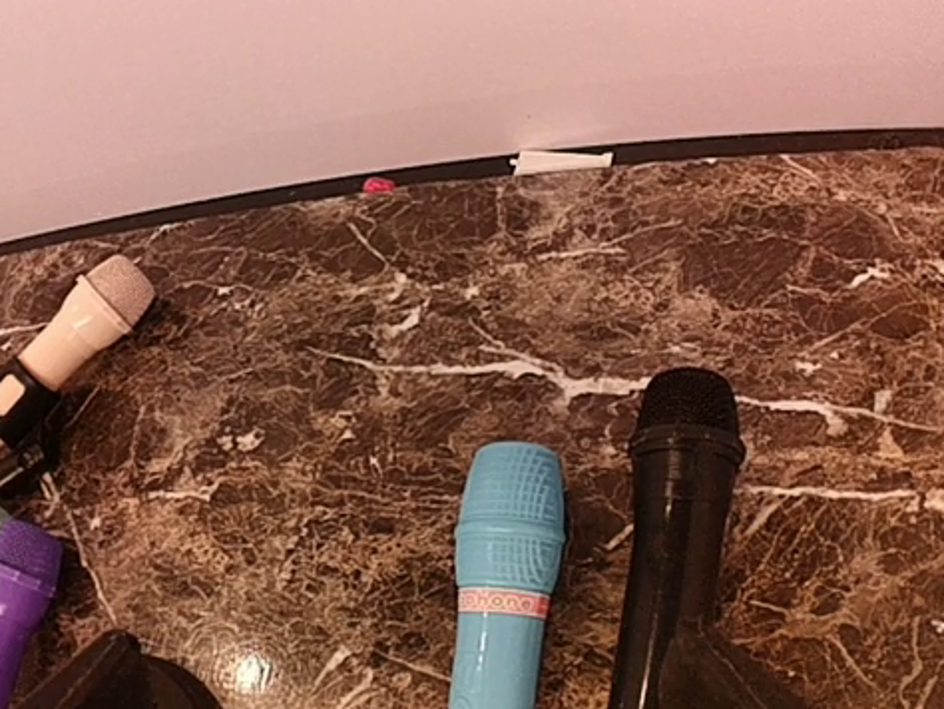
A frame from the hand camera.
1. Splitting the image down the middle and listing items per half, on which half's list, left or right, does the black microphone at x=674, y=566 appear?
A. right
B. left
A
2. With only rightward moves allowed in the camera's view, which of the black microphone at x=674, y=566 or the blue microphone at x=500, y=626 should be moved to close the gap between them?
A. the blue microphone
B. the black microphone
A
